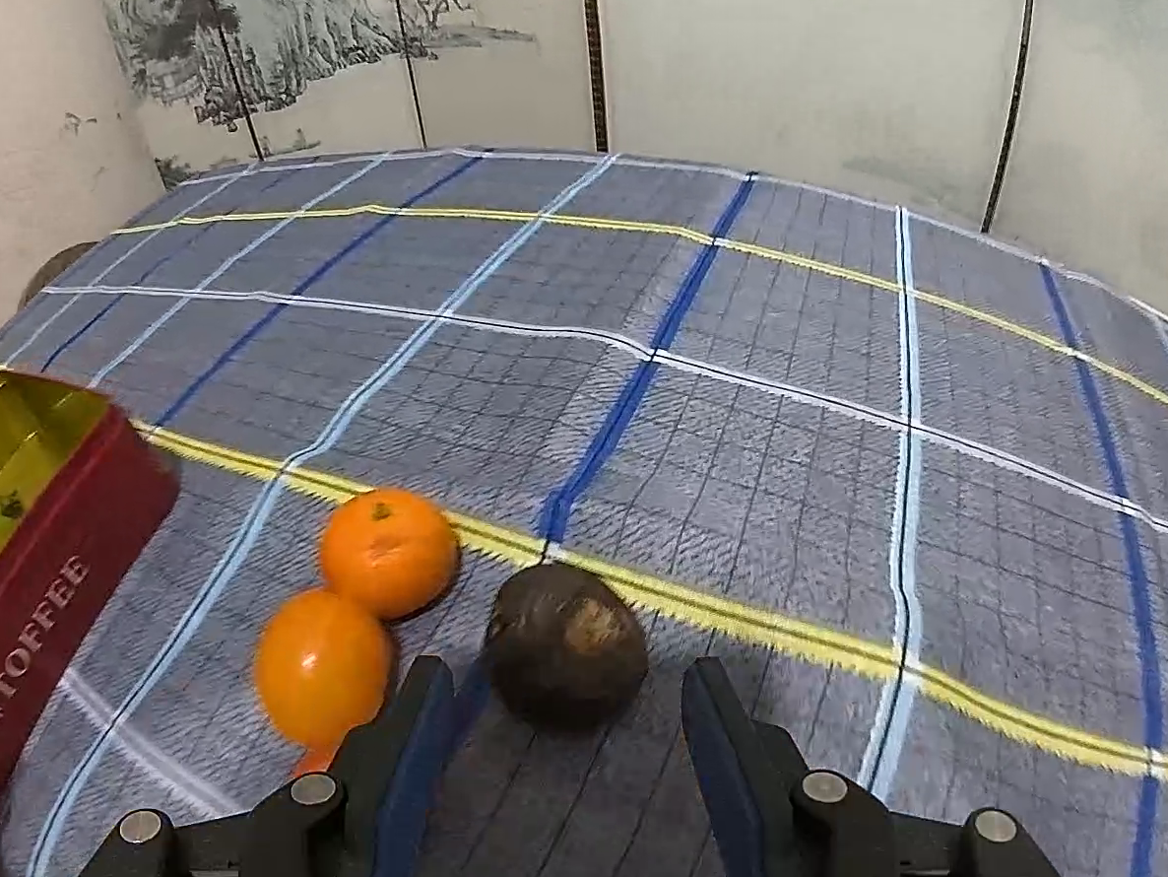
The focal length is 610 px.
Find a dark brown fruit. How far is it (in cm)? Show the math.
Location: (566, 645)
Edges: (549, 563), (581, 728)
Size in the image = sqrt((581 - 549)^2 + (728 - 563)^2) = 168 px
Real size ≈ 3.9 cm
Distance from the camera = focal length * real size / size in the image = 610 * 3.9 / 168 = 14.2 cm
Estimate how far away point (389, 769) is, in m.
0.08
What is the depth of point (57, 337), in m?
0.34
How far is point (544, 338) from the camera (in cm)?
24.2
